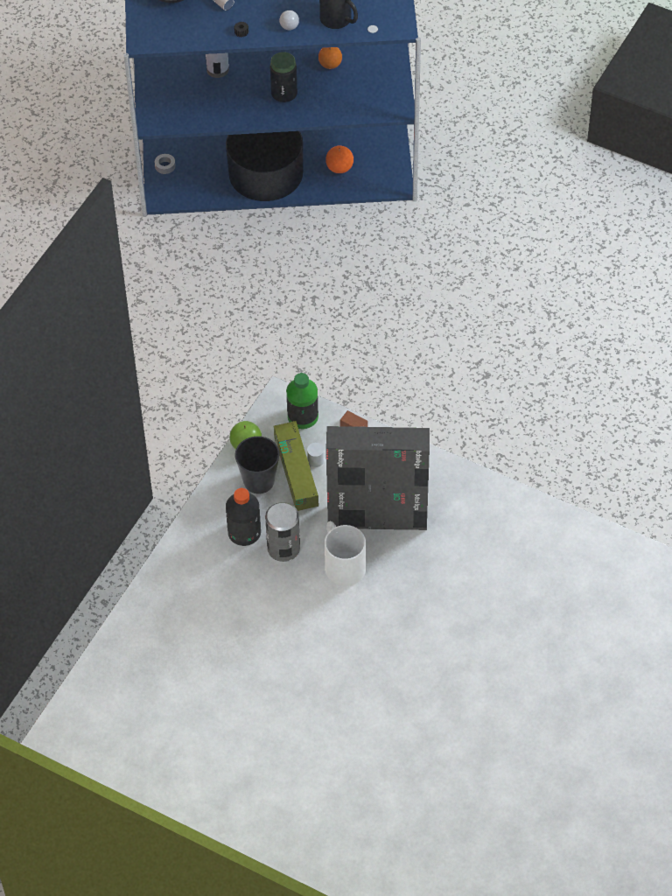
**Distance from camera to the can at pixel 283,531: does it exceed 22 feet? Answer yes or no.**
No

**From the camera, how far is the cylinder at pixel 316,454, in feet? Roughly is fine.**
16 feet

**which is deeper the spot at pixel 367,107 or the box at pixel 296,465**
The spot at pixel 367,107

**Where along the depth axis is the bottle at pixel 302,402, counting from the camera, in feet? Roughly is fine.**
16 feet

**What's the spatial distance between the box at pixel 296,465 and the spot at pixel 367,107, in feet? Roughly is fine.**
5 feet

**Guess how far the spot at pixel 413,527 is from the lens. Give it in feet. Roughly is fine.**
16 feet

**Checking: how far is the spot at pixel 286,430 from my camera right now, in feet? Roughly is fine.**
16 feet

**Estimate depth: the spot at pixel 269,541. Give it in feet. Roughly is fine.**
16 feet

